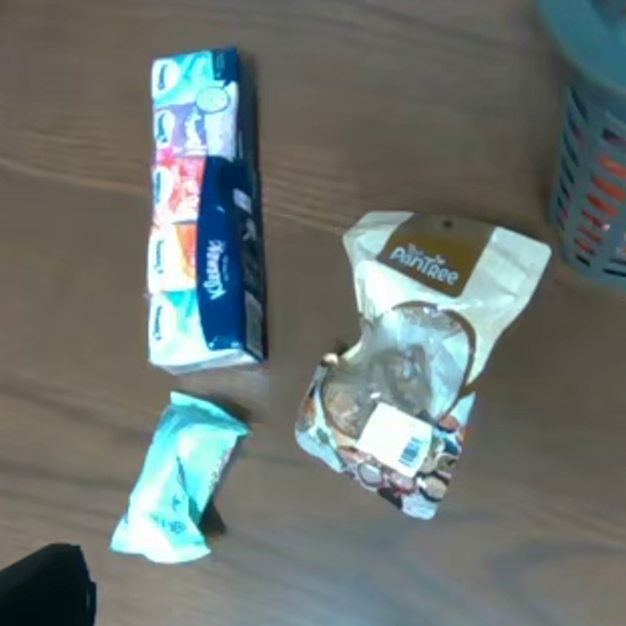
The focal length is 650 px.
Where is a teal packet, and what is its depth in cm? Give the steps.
Location: (197, 432)
Endpoints: (154, 560), (207, 402)
Size in pixels = sqrt((207 - 154)^2 + (560 - 402)^2) = 167 px
Real size: about 11.7 cm
Depth = focal length * real size / size in pixels = 650 * 11.7 / 167 = 45.5 cm
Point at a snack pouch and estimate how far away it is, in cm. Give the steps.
Location: (448, 271)
Endpoints: (347, 474), (459, 219)
Size in pixels = sqrt((459 - 347)^2 + (474 - 219)^2) = 279 px
Real size: about 20.5 cm
Depth = focal length * real size / size in pixels = 650 * 20.5 / 279 = 47.8 cm
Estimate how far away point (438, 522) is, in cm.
47.2
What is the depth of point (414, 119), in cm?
56.7
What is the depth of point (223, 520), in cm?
48.8
